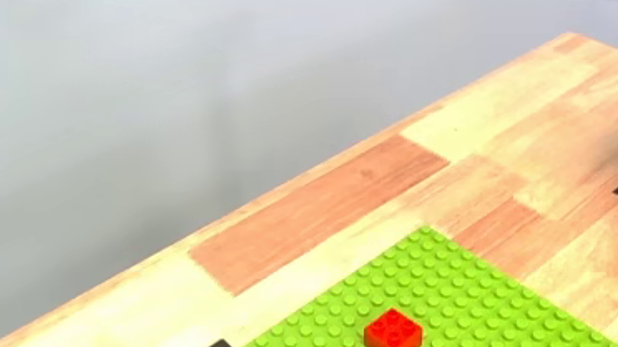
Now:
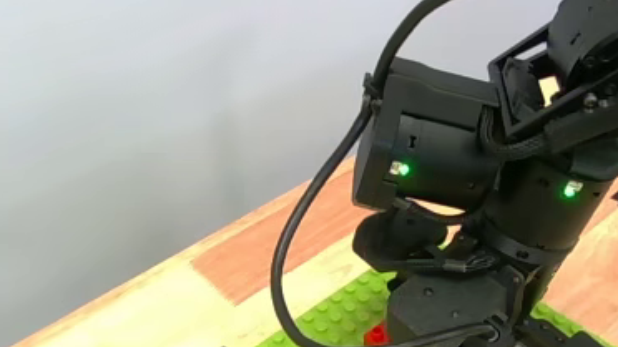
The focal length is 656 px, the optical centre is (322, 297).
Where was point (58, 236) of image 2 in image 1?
[52, 223]
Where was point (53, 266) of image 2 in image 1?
[47, 253]
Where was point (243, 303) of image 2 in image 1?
[241, 294]
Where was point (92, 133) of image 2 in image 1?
[87, 119]
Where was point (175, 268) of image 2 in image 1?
[172, 258]
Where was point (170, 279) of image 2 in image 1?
[167, 269]
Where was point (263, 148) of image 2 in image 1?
[260, 136]
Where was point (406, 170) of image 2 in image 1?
moved
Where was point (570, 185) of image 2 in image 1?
moved
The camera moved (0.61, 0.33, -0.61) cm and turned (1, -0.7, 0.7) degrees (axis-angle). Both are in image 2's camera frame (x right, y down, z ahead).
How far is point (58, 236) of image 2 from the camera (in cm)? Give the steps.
Same point in image 1: (52, 223)
Lens distortion: small
Without the rotation = (52, 223) rotated by (-1, 0.7, -0.7) degrees = (61, 238)
Disparity in x = 61 - 58 = 3 px, too small to triangulate
Depth by eye ≈ 112.0 cm
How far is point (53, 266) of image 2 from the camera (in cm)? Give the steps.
Same point in image 1: (47, 253)
Lens distortion: small
Without the rotation = (47, 253) rotated by (-1, 0.7, -0.7) degrees = (56, 268)
Disparity in x = 56 - 53 = 3 px, too small to triangulate
Depth by eye ≈ 114.3 cm
